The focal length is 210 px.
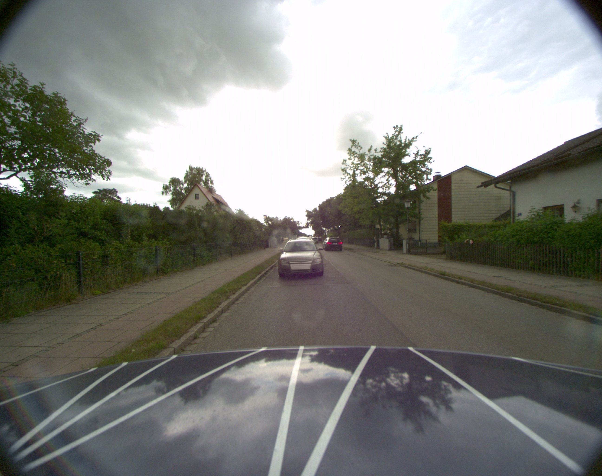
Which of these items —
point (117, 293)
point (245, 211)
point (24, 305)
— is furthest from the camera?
point (245, 211)

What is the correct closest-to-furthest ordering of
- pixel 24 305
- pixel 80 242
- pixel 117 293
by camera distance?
pixel 24 305 → pixel 117 293 → pixel 80 242

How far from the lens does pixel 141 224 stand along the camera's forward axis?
27.1 feet

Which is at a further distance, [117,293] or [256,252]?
[256,252]

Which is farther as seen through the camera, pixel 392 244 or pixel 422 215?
pixel 422 215

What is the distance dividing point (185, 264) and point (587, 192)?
58.5 feet

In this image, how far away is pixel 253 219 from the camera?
23174 mm

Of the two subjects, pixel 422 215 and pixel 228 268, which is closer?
pixel 228 268

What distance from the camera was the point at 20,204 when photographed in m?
5.67

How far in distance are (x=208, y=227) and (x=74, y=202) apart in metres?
6.22

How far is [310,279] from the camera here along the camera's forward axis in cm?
808

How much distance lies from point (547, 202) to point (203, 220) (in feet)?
61.6

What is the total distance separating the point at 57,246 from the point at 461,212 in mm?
29388

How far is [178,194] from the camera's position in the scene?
43.9 metres

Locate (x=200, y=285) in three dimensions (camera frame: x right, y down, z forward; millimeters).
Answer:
(-3376, 1486, 6989)

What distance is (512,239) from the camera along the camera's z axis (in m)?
8.05

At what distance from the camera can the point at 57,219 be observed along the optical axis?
18.4 ft

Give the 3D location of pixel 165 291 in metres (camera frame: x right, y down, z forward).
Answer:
(-4.06, 1.50, 6.26)

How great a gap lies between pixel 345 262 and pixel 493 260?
6848 millimetres

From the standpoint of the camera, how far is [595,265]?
228 inches

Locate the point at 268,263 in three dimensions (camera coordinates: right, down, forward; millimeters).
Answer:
(-1985, 1334, 12324)

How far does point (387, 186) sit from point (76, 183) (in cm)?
2135

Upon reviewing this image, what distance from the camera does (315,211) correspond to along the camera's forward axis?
5528 cm
